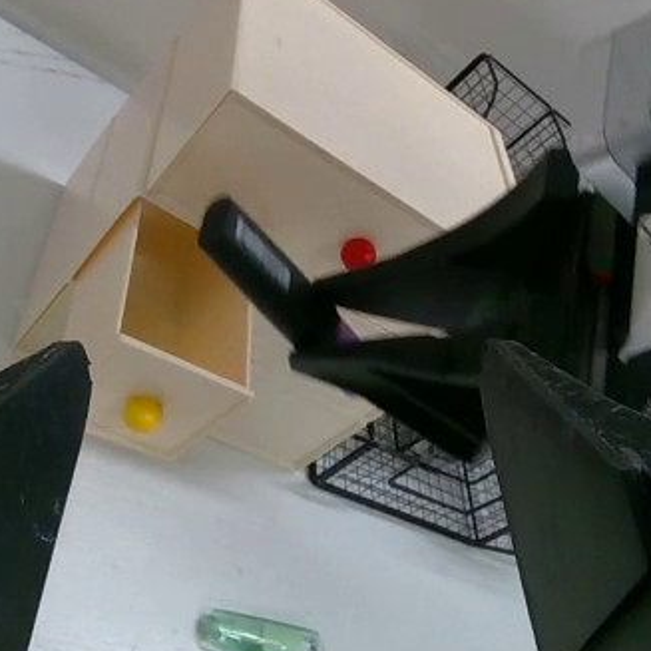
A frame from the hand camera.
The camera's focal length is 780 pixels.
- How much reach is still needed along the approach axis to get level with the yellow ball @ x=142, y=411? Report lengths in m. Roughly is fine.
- ~0.10 m
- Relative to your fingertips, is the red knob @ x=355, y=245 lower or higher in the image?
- higher
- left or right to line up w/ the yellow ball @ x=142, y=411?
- left
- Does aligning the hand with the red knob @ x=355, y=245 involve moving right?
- yes
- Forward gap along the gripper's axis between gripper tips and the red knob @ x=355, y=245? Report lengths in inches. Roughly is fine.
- ~8 in
